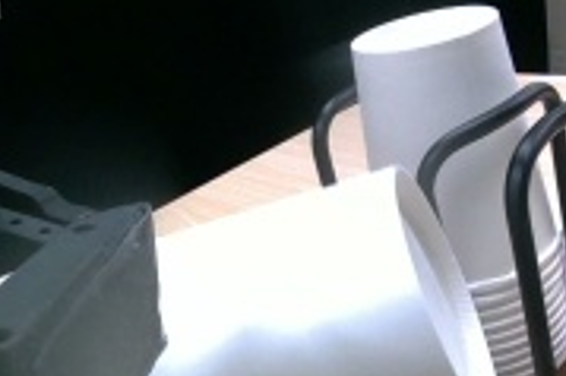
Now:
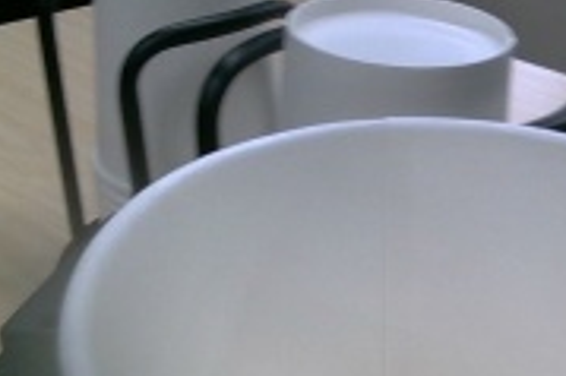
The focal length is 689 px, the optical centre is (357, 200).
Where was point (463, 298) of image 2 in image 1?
out of view
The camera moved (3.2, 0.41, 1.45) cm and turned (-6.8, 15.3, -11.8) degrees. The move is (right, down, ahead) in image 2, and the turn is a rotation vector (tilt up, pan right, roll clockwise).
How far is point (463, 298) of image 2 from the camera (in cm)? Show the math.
Match in image 1: out of view, so can't triangulate
Estimated depth ≈ 10.3 cm
